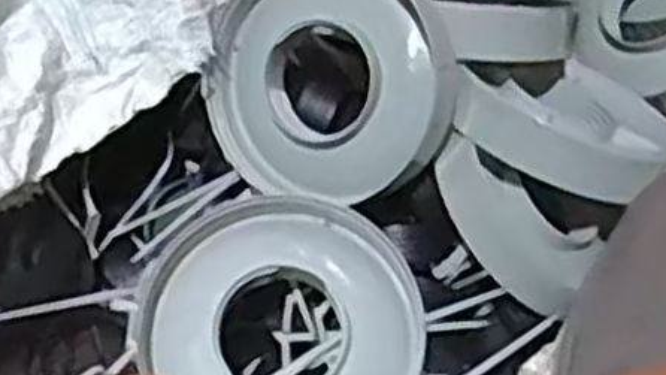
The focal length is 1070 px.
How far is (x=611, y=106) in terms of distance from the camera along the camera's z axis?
2.327 feet

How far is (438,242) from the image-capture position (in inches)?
26.94

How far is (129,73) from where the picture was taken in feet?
2.25

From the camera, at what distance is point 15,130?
2.066ft

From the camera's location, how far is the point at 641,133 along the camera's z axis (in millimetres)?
685

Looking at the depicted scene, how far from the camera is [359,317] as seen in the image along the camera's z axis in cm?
61.0

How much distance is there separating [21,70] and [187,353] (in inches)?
7.90

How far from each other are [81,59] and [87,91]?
2.1cm

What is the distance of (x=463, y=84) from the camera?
0.65m

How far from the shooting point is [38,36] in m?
0.65

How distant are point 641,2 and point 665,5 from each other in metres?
0.04

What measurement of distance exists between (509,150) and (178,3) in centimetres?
22.1

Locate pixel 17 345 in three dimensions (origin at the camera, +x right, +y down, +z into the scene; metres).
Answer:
(-0.194, 0.097, 0.651)

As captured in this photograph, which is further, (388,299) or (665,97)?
(665,97)

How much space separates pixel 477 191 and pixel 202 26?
0.20 m

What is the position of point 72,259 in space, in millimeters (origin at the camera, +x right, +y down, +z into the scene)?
(-167, 46, 679)

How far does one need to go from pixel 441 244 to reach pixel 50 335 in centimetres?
24.9

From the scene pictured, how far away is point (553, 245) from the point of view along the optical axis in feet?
2.16

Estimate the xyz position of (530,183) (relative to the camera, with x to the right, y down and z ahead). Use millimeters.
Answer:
(120, -3, 661)

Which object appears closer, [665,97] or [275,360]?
[275,360]
